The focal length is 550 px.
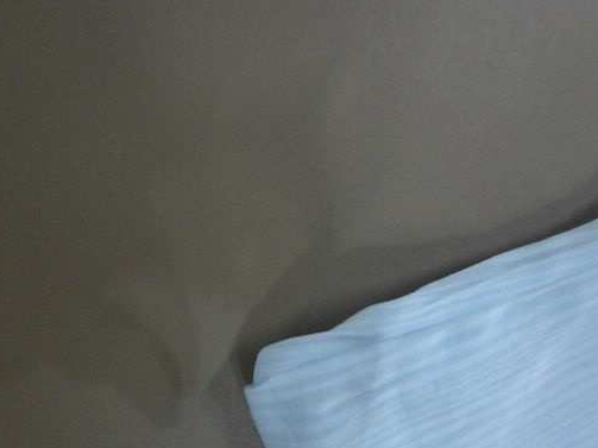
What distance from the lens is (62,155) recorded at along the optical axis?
160 millimetres

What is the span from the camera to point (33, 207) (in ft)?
0.52

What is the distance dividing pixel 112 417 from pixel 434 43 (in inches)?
6.38

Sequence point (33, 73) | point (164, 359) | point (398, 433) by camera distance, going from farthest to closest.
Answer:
point (398, 433)
point (164, 359)
point (33, 73)

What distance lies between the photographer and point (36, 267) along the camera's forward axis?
161mm

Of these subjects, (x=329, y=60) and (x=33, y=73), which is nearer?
(x=33, y=73)

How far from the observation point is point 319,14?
0.18 meters

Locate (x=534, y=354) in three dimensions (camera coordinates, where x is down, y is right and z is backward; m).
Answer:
(0.049, 0.087, -0.212)

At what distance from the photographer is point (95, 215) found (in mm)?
165

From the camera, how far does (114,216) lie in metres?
0.17

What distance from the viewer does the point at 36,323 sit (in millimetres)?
163

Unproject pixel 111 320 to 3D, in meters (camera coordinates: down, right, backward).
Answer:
(0.030, -0.058, -0.170)

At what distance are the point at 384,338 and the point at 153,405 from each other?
0.256ft

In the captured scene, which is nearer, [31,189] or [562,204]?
[31,189]

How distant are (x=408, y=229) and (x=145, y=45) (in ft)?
0.35

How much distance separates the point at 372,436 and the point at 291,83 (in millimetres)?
121

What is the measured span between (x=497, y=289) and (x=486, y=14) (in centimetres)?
9.6

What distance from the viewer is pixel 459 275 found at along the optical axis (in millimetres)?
195

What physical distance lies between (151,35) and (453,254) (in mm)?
126

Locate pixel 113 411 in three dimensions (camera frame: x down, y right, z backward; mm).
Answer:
(59, -58, -173)

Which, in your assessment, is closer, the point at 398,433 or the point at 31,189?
the point at 31,189

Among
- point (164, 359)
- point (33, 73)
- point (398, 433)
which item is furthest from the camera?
point (398, 433)

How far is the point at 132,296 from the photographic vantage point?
6.72 inches
